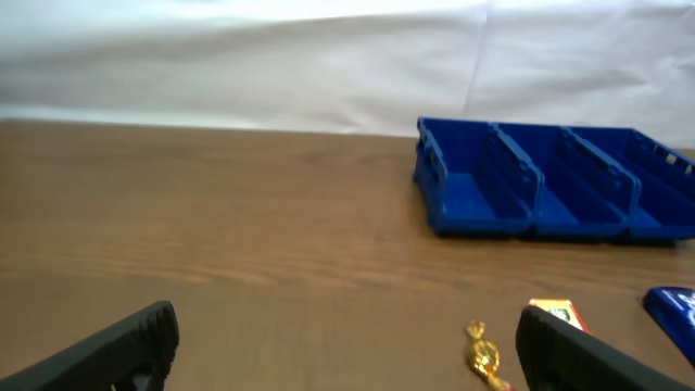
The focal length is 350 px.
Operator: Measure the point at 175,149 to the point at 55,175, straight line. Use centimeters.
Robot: 15.2
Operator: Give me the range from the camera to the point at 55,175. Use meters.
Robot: 0.460
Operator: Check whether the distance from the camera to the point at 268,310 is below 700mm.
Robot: yes
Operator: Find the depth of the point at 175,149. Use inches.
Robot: 21.3
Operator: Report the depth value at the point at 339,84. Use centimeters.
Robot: 56.1
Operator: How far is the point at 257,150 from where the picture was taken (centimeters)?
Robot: 54.9
